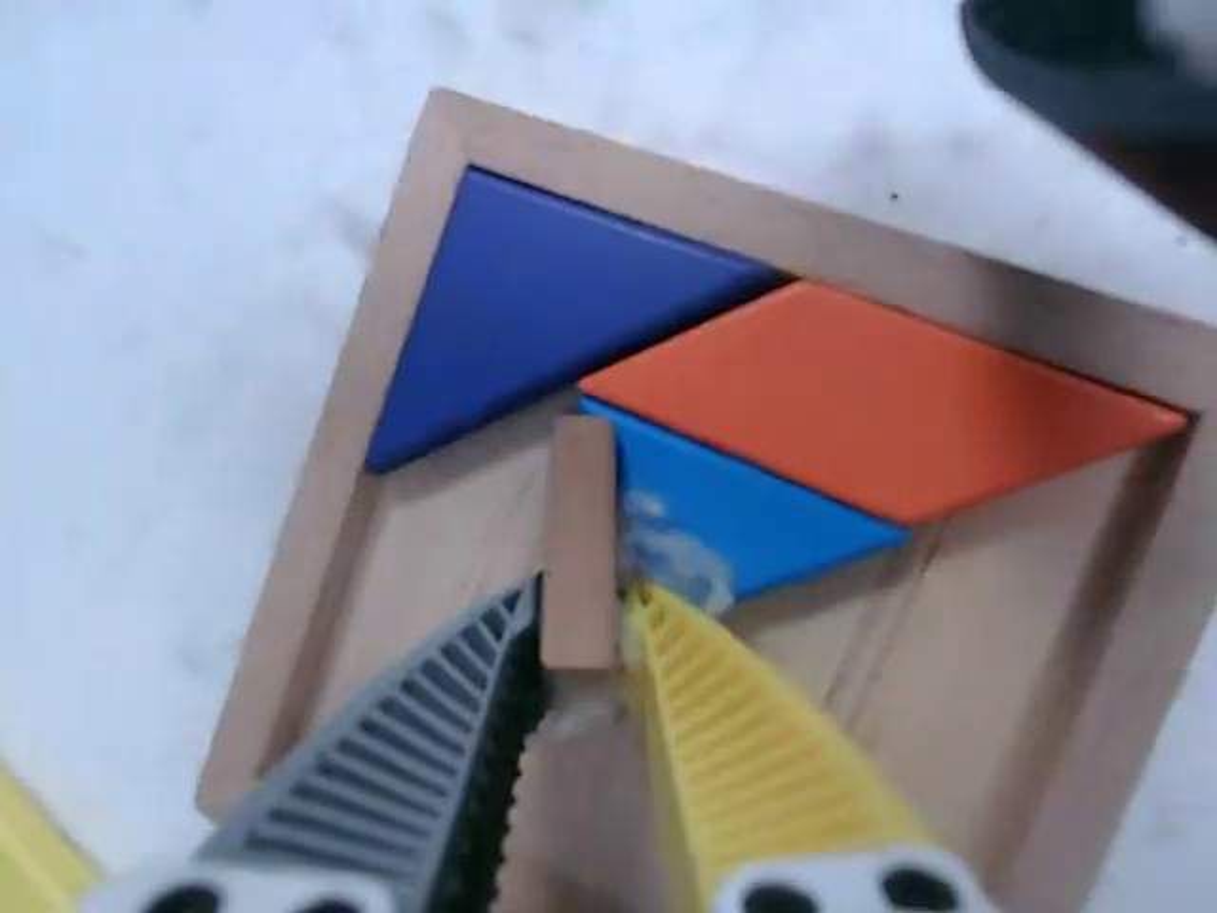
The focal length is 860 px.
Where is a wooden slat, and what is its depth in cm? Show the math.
Location: (580, 505)
Edge pixels: (579, 415), (579, 670)
Size in pixels = 670 - 415 = 255 px
Physical size ≈ 3.4 cm
Depth = focal length * physical size / size in pixels = 860 * 3.4 / 255 = 11.5 cm
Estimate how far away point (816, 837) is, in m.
0.080
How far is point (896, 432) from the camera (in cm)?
11.0
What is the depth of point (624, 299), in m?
0.120
